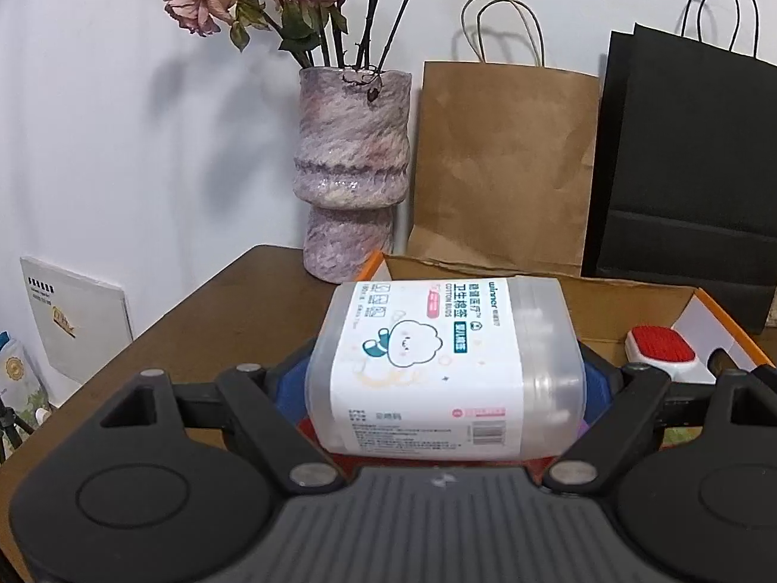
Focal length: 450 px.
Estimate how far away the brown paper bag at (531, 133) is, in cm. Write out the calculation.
Real size ≈ 20.2 cm
Edge pixels: (419, 123), (595, 139)
Apparent size = √((595 − 419)² + (139 − 123)²) = 177 px
Distance = focal length × real size ÷ apparent size = 450 × 20.2 ÷ 177 = 51.4 cm
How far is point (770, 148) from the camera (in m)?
0.396
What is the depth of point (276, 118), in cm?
56.0
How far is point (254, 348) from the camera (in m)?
0.357
